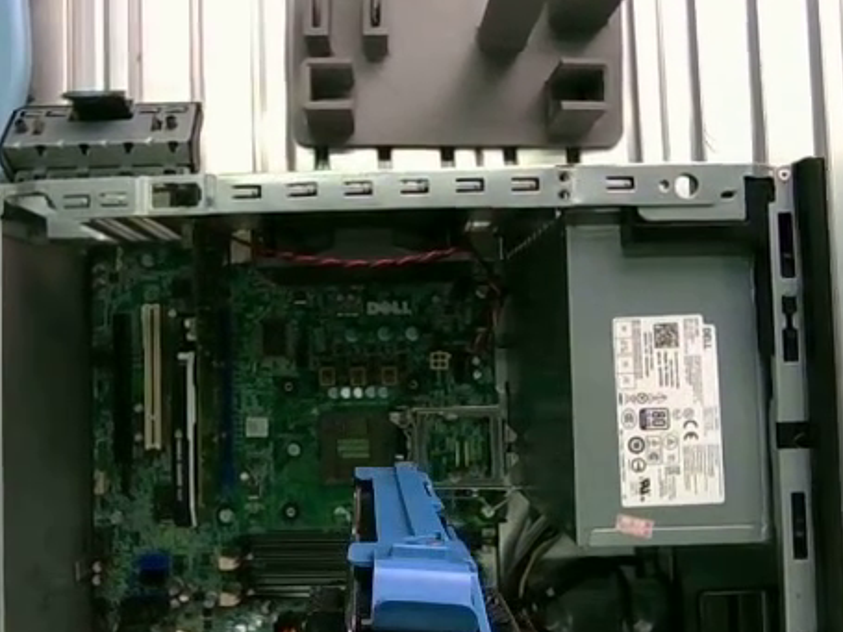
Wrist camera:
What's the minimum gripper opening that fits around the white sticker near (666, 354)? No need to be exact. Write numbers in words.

four centimetres

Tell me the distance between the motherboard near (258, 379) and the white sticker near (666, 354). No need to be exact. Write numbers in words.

twenty-four centimetres

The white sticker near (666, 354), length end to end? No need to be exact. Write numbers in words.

eight centimetres

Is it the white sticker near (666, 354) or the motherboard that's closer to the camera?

the white sticker

